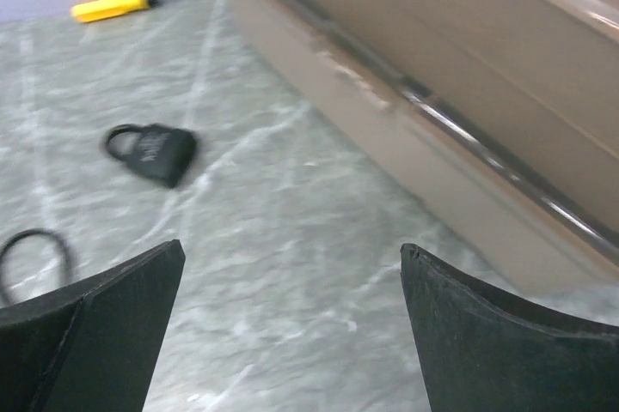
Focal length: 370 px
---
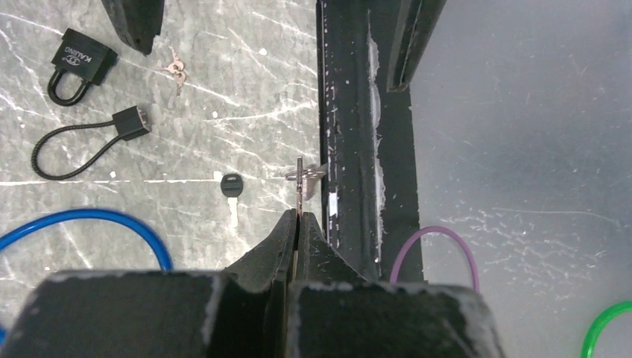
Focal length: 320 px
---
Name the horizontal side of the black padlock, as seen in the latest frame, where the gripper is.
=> right
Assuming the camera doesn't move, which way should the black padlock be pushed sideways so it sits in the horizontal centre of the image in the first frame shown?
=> right
